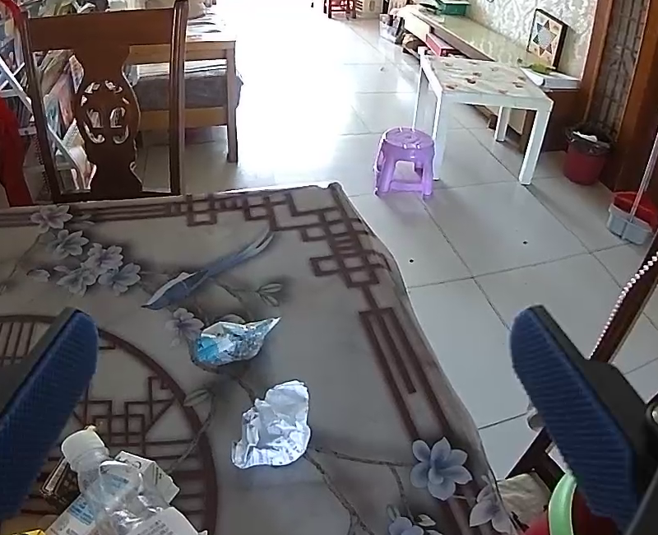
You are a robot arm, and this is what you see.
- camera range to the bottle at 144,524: 28.4 cm
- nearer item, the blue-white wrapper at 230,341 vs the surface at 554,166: the blue-white wrapper at 230,341
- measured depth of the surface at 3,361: 47.5 cm
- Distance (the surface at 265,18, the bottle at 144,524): 501.1 cm
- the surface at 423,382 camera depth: 51.9 cm
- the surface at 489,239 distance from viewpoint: 198.6 cm
